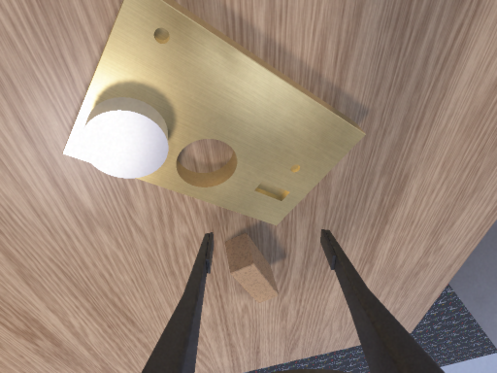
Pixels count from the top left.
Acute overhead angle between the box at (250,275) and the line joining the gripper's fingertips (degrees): 68
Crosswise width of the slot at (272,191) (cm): 1.2
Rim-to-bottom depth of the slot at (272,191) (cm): 0.6
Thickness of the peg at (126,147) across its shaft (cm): 5.1
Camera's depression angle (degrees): 46
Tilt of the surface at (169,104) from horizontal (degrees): 0
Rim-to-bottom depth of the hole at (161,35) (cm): 0.6
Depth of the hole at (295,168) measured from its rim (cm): 0.3
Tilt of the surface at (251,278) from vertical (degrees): 90
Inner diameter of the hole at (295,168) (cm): 0.8
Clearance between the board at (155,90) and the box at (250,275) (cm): 3.5
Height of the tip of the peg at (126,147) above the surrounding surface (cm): 1.7
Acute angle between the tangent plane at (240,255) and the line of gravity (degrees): 0
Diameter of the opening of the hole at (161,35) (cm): 0.8
